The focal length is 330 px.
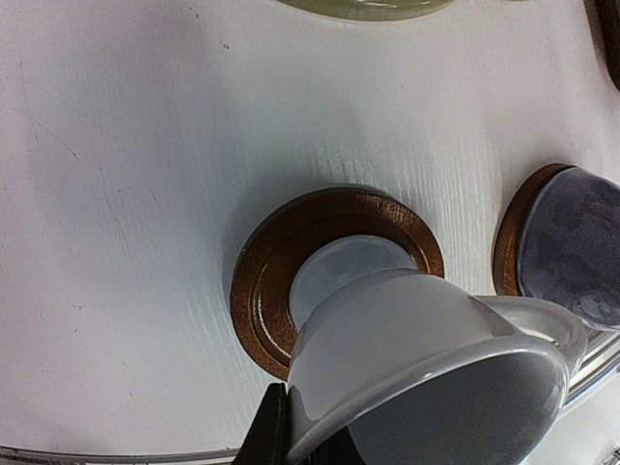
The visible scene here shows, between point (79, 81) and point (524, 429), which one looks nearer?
point (524, 429)

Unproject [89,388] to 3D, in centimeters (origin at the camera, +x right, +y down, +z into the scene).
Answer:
(-13.3, 10.2, 16.2)

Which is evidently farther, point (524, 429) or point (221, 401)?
point (221, 401)

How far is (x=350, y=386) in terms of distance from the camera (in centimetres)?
6.0

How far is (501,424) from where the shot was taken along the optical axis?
0.084 m

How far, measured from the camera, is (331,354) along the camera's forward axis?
7.6 centimetres

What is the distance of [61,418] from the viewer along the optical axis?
0.166 meters

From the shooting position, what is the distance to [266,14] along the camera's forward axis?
0.125m

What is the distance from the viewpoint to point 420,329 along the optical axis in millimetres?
69

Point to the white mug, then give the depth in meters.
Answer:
(426, 378), 0.054 meters

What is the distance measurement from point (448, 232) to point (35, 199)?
8.53 inches

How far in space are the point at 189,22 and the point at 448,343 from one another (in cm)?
15.2

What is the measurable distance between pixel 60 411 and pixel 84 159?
0.584 feet

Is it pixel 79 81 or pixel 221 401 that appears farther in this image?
pixel 221 401

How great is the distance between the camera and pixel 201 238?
5.82 inches

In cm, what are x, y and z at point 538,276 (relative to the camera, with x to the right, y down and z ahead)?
(13.4, 2.8, 15.2)

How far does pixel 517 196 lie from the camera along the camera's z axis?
0.164 m
